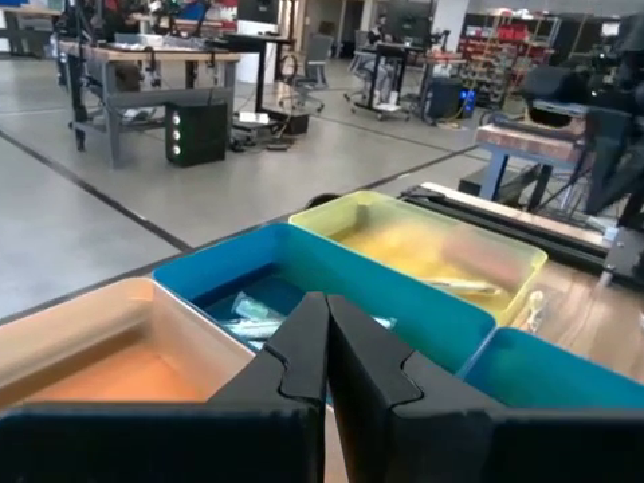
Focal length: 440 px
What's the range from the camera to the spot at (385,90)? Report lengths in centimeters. 581.6 centimeters
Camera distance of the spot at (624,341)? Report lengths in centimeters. 50.5 centimeters
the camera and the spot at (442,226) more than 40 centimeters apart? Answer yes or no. Yes
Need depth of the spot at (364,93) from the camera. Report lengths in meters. 5.981 meters
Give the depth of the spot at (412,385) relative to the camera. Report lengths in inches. 2.5 inches
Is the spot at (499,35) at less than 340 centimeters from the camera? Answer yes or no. No
